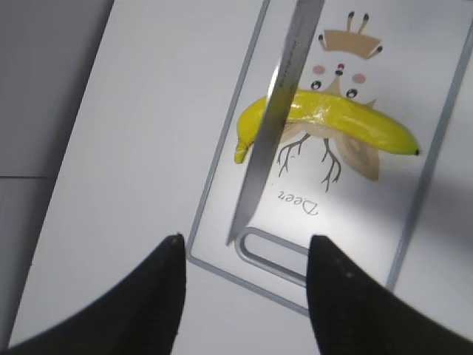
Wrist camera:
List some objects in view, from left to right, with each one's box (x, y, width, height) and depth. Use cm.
- white cutting board: [190, 0, 283, 311], 36.0 cm
- yellow banana: [234, 89, 185, 74], 34.1 cm

